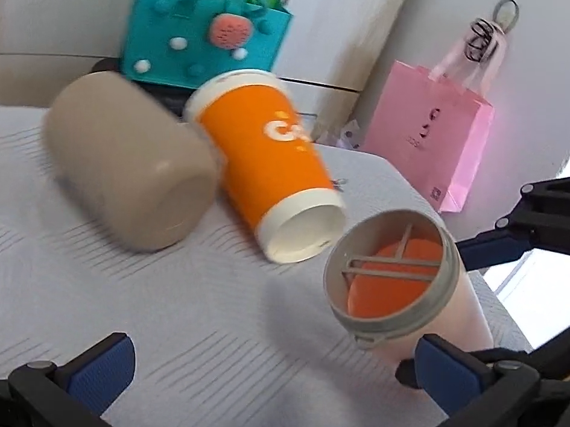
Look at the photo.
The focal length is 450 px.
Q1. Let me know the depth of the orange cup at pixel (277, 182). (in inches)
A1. 10.9 inches

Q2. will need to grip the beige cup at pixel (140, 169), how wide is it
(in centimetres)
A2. 7.4 centimetres

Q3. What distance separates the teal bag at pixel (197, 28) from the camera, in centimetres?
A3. 73.2 centimetres

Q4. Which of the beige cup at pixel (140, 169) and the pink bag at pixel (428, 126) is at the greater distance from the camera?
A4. the pink bag

